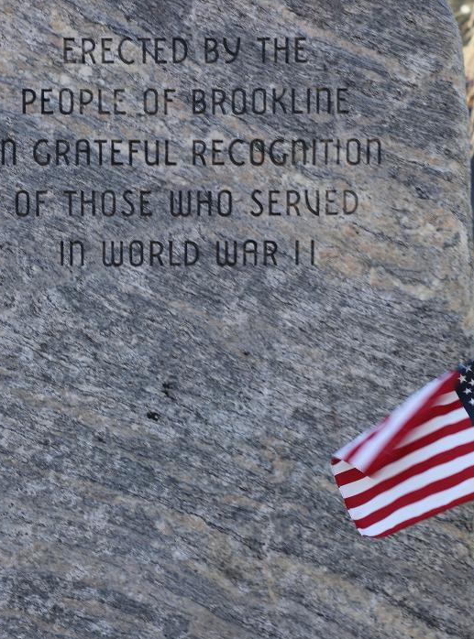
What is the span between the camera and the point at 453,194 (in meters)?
4.06

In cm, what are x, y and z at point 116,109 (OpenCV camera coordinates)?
(-37, -64, 415)

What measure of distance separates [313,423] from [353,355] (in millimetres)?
239

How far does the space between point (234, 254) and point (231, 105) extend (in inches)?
17.8

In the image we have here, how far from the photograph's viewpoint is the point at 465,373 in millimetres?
3339

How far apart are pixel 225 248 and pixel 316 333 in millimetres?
382

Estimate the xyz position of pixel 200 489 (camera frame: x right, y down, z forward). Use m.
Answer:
(-0.11, 0.52, 4.07)

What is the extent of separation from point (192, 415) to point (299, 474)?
0.37 meters

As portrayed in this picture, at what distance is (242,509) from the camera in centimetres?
406

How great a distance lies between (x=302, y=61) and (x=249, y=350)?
2.93 ft

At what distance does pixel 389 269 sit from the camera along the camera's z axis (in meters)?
4.06

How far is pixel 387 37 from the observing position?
13.4ft

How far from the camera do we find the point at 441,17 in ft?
13.4

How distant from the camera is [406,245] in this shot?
13.3 ft

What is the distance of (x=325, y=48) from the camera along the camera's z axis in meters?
4.10

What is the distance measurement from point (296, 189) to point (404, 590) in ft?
4.16

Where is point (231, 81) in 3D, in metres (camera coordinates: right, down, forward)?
(-0.02, -0.73, 4.13)

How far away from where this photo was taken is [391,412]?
3905 mm
